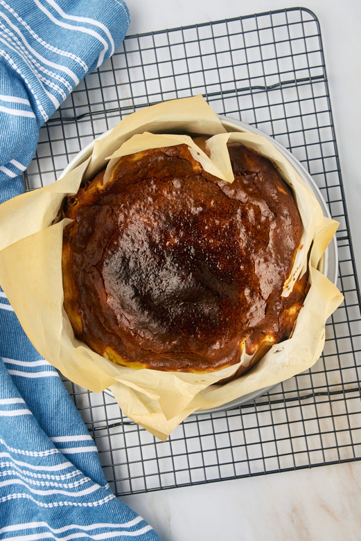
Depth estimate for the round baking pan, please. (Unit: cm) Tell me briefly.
55 cm from the camera.
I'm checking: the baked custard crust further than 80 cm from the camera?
No.
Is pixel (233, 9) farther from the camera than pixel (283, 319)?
Yes.
